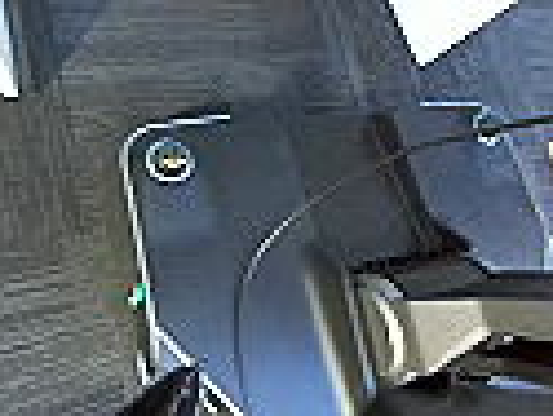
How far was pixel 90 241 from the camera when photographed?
0.66 meters

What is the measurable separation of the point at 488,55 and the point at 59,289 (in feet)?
4.10

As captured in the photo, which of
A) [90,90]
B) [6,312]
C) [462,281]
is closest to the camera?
[462,281]

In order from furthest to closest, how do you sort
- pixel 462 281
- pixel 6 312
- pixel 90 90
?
pixel 90 90 > pixel 6 312 > pixel 462 281

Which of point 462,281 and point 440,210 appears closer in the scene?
point 462,281

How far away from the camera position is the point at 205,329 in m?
0.43

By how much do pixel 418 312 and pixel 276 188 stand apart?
0.22 meters

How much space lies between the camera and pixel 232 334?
1.443 feet

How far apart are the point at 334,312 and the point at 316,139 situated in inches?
10.75

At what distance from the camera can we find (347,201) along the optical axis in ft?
1.93

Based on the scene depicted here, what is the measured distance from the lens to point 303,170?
0.59 metres

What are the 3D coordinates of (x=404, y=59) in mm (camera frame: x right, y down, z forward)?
(326, -379, 1051)

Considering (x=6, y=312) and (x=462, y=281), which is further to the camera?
(x=6, y=312)

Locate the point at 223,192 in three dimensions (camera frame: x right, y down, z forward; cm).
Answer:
(-6.6, -1.9, 48.8)

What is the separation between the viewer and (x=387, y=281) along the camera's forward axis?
1.472 feet

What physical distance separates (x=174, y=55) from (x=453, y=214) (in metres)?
0.60

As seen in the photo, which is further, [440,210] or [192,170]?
[440,210]

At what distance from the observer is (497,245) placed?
0.63 meters

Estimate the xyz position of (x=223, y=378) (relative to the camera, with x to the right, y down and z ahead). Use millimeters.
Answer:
(-58, 185, 422)

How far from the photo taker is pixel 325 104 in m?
0.92

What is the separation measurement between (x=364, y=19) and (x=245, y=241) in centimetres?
78.9

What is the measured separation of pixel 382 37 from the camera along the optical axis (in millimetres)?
1036

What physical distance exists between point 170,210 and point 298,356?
226 mm
